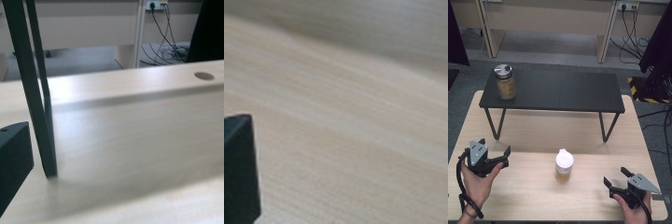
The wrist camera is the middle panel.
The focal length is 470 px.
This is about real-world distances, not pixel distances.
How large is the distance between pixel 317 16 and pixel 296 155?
0.147 meters

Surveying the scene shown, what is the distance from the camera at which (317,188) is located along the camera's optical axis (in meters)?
0.207

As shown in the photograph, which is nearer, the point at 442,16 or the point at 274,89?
the point at 274,89

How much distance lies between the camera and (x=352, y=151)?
0.222 m

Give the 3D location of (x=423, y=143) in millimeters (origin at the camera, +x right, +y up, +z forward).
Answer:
(42, -15, 220)

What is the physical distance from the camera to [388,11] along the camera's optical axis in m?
0.333

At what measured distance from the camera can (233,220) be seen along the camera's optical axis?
0.091 metres

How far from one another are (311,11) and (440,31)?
0.099 m

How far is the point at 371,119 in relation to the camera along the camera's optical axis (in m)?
0.240

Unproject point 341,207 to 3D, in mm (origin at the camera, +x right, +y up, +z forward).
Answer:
(3, -40, 196)

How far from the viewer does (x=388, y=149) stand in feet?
0.720

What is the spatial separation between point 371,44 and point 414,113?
0.255 feet

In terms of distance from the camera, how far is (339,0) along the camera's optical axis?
1.171 feet

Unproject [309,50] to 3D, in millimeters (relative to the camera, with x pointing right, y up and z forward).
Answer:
(-16, 39, 303)

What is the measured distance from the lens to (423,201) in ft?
0.631

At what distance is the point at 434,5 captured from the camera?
1.096ft

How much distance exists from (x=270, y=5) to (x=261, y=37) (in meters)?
0.049

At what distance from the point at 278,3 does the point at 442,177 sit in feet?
0.717

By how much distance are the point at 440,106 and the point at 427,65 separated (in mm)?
40
